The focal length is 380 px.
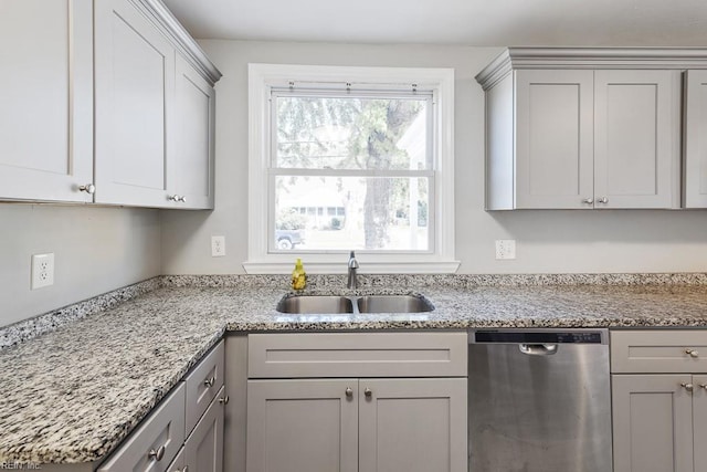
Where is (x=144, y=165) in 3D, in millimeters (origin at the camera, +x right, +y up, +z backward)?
(-755, 255, -1373)

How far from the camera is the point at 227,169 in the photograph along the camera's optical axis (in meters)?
2.16

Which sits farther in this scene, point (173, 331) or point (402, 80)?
point (402, 80)

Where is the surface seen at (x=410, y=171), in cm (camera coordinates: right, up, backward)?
(34, 38, -227)

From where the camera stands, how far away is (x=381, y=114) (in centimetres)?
228

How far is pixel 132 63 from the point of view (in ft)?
4.18

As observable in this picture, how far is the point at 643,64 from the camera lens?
189cm

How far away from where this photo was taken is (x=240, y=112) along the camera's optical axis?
2.16m

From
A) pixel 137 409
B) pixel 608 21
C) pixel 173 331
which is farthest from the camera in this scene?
pixel 608 21

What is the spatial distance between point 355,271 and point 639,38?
2.03 meters

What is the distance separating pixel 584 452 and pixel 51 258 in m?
2.17

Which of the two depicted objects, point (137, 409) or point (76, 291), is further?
point (76, 291)

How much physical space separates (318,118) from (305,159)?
0.84ft

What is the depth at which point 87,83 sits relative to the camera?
1.05 m

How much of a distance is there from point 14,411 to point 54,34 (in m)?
0.87

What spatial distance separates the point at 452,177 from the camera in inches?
87.1

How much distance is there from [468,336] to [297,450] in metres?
0.82

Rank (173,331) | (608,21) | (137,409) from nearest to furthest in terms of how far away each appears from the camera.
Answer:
(137,409), (173,331), (608,21)

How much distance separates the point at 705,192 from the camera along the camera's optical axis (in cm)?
190

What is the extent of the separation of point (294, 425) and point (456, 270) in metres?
1.23

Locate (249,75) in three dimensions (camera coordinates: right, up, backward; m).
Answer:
(-0.59, 0.90, -2.14)

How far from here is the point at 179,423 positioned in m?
1.07

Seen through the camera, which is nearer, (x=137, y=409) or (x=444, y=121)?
(x=137, y=409)
